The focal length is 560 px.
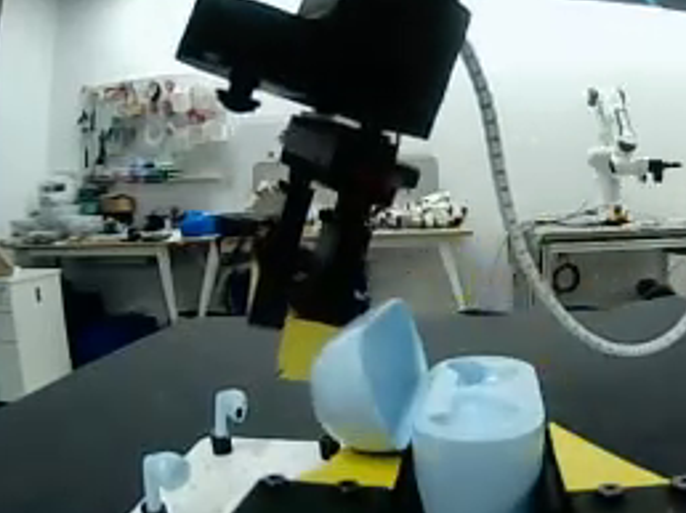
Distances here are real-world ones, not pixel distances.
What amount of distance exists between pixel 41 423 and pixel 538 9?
3226 millimetres

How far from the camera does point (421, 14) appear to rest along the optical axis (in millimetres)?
215

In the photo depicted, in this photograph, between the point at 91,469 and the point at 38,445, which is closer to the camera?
the point at 91,469

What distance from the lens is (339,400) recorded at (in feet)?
0.337

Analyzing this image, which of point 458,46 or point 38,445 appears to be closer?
point 458,46

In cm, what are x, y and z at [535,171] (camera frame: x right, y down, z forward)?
(103.7, -46.3, 288.8)

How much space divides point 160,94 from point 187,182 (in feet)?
1.919

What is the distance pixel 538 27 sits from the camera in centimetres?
286.4

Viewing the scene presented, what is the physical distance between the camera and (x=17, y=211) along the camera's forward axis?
10.538ft

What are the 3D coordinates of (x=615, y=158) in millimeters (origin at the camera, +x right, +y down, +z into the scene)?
(1246, -456, 2343)

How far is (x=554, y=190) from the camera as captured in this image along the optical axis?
112.92 inches

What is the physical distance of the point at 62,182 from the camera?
333.6cm

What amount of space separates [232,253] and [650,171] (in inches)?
80.69

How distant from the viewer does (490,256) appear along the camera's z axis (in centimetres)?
294.4

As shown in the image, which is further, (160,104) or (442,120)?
(160,104)

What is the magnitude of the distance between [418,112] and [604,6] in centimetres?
325.7

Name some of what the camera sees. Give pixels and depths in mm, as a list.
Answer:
- open case (477, 442): 89 mm

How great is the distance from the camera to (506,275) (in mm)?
2927
